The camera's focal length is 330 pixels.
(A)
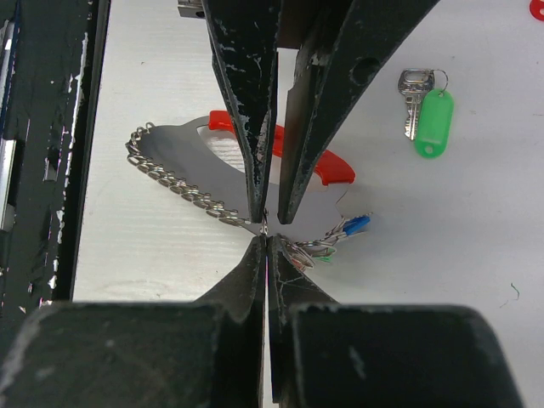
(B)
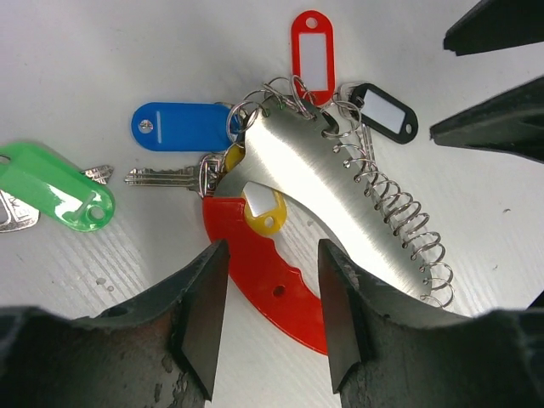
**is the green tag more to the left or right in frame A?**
Right.

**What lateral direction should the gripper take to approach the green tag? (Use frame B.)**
Left.

